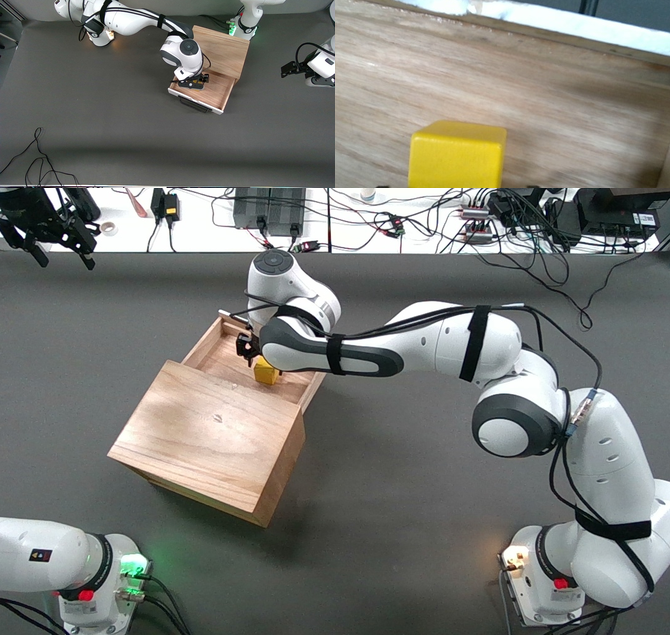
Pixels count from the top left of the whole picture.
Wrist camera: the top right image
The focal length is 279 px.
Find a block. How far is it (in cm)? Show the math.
Location: (456, 176)
Endpoints: (408, 169), (501, 180)
Span in pixels = √((501 - 408)² + (180 - 169)²) = 94 px
True span ≈ 4.8 cm
Distance from the camera = focal length · true span / span in pixels = 279 · 4.8 / 94 = 14.2 cm
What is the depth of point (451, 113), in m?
0.194
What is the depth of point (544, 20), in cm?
11.4
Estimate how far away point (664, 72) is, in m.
0.133
